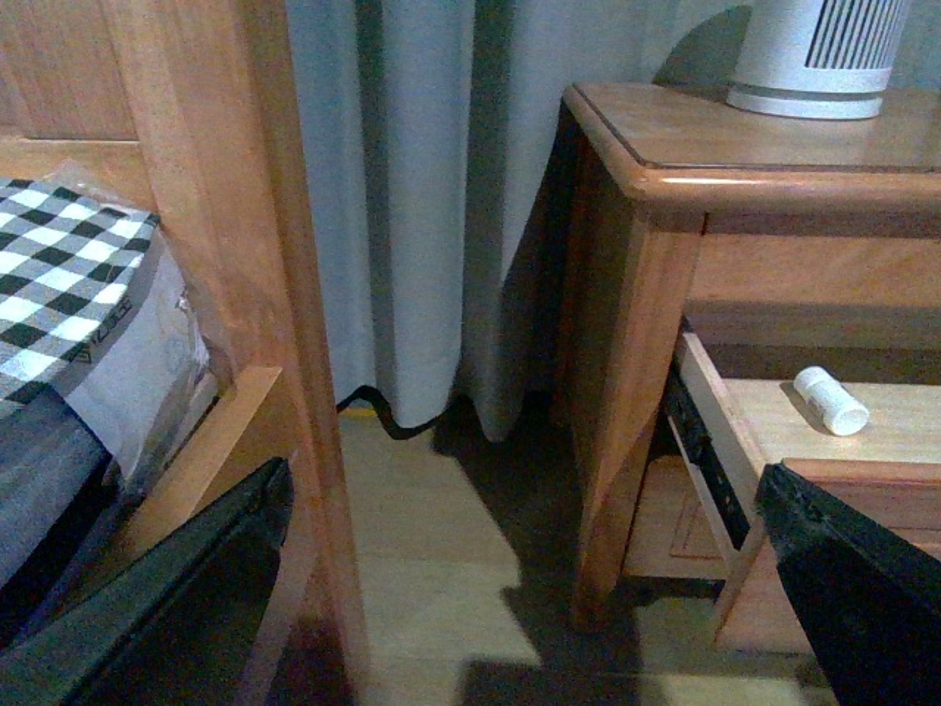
With respect to the fingers, the checked cloth at pixel column 74, row 250 is located on the left.
In camera coordinates, the checked cloth at pixel column 74, row 250 has a depth of 255 mm.
